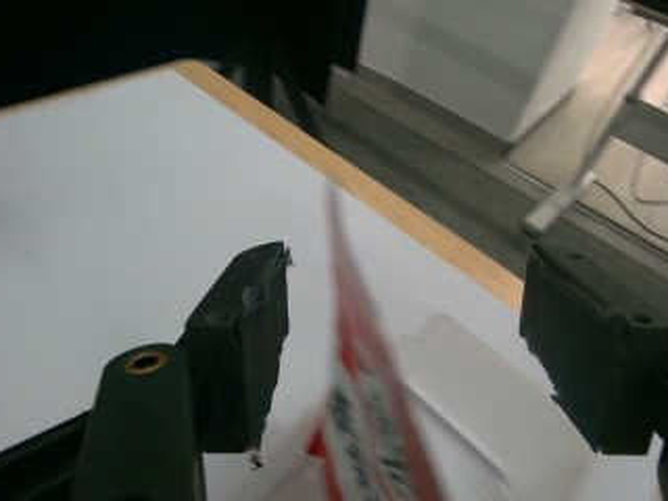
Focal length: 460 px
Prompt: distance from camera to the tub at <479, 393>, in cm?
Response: 37.0cm

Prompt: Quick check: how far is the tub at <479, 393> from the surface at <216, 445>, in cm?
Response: 33.7cm

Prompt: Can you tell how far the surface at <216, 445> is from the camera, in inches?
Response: 3.0in

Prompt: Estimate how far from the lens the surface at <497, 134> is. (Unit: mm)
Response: 1731mm

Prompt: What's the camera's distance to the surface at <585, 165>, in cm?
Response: 155.5cm

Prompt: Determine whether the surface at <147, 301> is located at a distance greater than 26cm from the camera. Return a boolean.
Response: true

